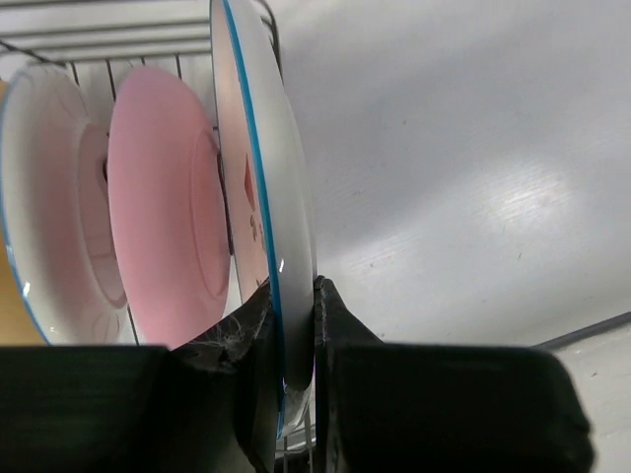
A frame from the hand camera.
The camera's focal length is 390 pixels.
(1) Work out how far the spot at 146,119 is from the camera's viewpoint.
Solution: 0.211 m
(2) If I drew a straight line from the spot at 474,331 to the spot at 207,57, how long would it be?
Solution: 0.381 m
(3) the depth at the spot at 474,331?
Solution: 0.418 m
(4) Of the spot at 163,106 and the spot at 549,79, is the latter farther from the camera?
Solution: Yes
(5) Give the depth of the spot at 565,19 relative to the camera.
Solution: 0.309 m
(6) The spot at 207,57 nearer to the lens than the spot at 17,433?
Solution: No
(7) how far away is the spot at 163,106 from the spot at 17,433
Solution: 0.224 m
